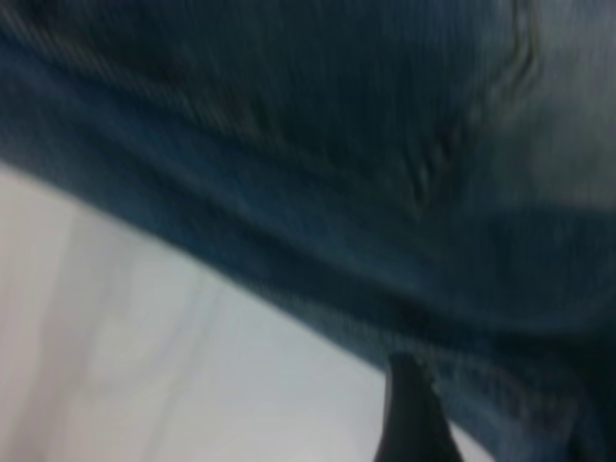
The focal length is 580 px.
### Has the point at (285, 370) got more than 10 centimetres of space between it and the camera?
yep

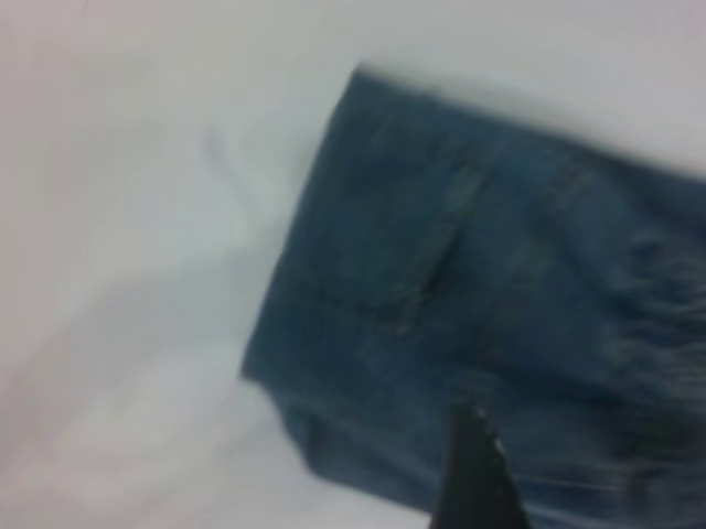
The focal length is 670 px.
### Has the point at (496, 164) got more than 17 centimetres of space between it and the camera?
yep

